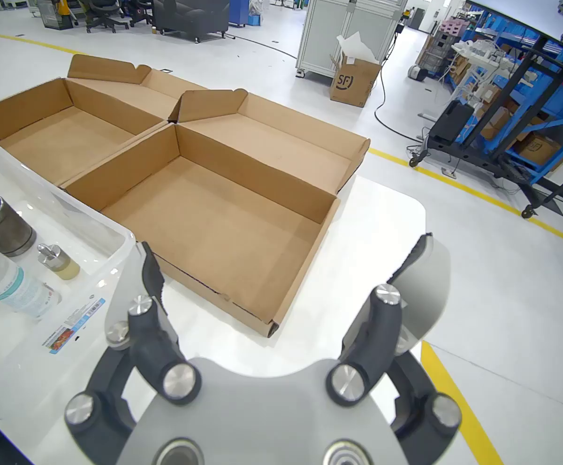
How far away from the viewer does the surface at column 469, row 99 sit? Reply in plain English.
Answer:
Around 5.8 feet.
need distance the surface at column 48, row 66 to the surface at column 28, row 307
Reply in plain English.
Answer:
Straight line: 10.2 feet.
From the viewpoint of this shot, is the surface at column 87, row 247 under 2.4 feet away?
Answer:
Yes
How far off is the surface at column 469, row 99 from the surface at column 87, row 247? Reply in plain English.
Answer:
Estimated: 8.6 feet.
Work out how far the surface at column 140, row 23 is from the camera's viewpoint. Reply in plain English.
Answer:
I'd estimate 10.3 feet.
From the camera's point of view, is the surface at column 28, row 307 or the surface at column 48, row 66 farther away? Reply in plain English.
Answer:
It's the surface at column 48, row 66.
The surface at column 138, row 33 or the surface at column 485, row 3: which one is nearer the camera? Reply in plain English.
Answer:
The surface at column 485, row 3 is nearer the lens.
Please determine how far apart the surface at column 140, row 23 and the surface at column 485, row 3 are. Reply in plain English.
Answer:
Around 14.5 feet, point to point.
